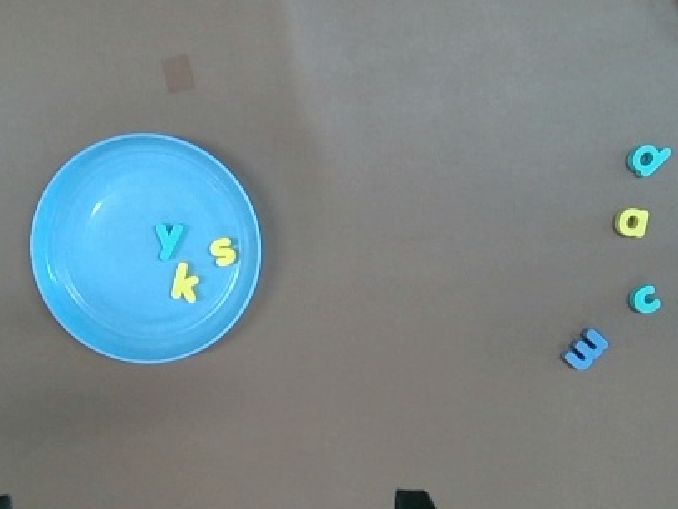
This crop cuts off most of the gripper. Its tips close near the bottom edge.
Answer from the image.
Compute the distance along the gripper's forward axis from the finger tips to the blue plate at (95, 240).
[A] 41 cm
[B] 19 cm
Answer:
[A] 41 cm
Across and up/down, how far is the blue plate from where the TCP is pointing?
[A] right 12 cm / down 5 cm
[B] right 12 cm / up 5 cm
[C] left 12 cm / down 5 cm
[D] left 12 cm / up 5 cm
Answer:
[D] left 12 cm / up 5 cm
